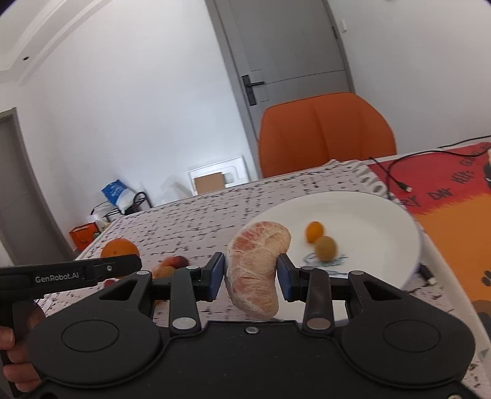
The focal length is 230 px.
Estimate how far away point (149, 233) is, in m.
0.44
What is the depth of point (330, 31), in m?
1.27
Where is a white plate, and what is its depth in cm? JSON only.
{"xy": [377, 237], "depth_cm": 22.8}
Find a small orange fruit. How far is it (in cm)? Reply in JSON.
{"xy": [314, 230], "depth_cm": 26.4}
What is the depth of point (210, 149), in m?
1.73
